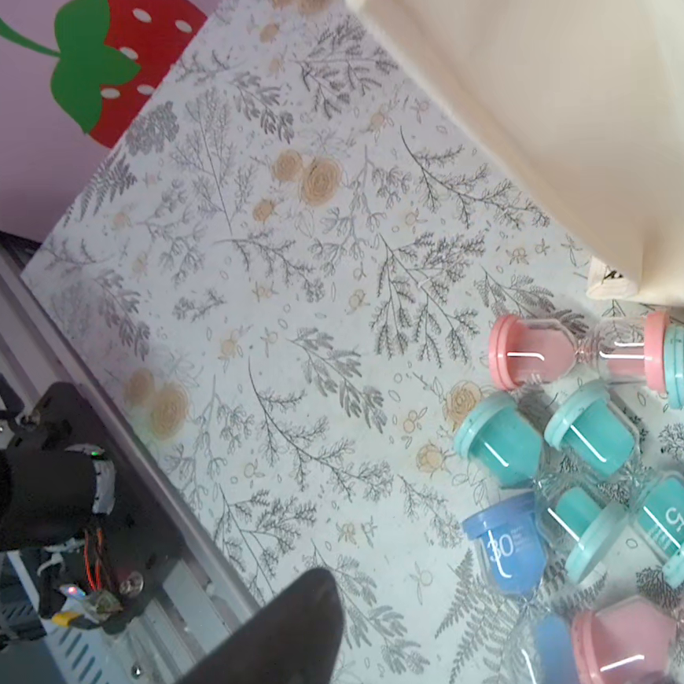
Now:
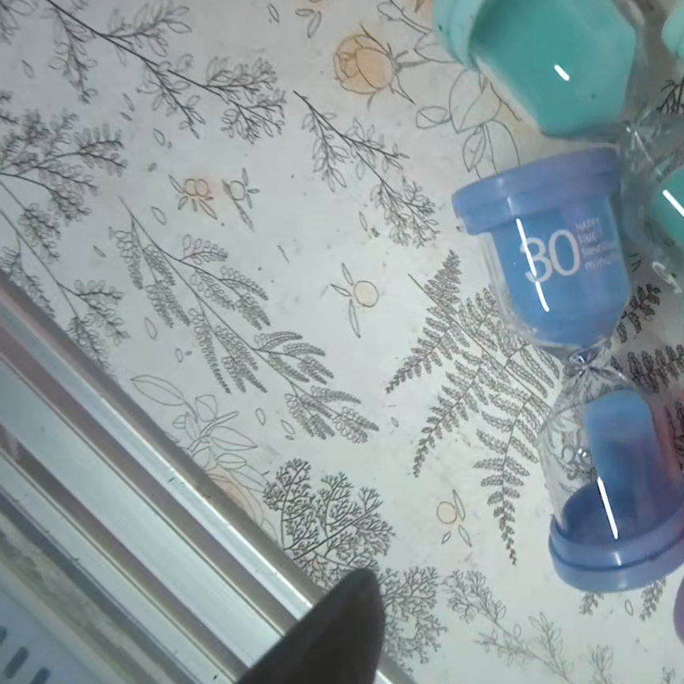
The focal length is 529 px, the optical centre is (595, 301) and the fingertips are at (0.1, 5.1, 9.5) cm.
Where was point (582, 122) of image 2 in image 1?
[517, 481]
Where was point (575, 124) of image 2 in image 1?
[514, 482]
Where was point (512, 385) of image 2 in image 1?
[500, 625]
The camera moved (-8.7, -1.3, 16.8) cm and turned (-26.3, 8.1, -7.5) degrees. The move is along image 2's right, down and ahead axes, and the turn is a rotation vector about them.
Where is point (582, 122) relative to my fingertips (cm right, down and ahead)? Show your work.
In image 1: (517, 481)
Lens distortion: small
Corrected for the turn = (517, 481) rotated by (26.3, -8.1, 7.5) degrees = (435, 217)
Disparity in x = 435 − 582 = -147 px
Pixels from centre = 435 − 595 = -160 px
Depth = (focal length × move right − pixels from centre × move ahead) ÷ disparity = (529 × (-8.7) − (-160) × 16.8) ÷ (-147) = (-4602.3 − (-2688)) ÷ (-147) = -1914.3 ÷ (-147) = 13.0 cm
Right of the camera ≈ -0.3 cm
Down from the camera ≈ -4.1 cm
Offset = (right, down, depth) − fingertips = (-0.3, -4.1, 13.0) − (0.1, 5.1, 9.5) = (-0.4, -9.2, 3.5) cm
Is that point where the fingertips would close? no
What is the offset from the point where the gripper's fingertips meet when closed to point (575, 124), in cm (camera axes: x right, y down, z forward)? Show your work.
In image 1: (514, 482)
Lens distortion: small
Corrected for the turn = (514, 482) rotated by (26.3, -8.1, 7.5) degrees = (432, 217)
Disparity in x = 432 − 575 = -143 px
Pixels from centre = 432 − 595 = -163 px
Depth = (focal length × move right − pixels from centre × move ahead) ÷ disparity = (529 × (-8.7) − (-163) × 16.8) ÷ (-143) = (-4602.3 − (-2738.4)) ÷ (-143) = -1863.9 ÷ (-143) = 13.0 cm
Right of the camera ≈ -0.5 cm
Down from the camera ≈ -4.0 cm
Offset = (right, down, depth) − fingertips = (-0.5, -4.0, 13.0) − (0.1, 5.1, 9.5) = (-0.6, -9.1, 3.5) cm
Is that point where the fingertips would close? no
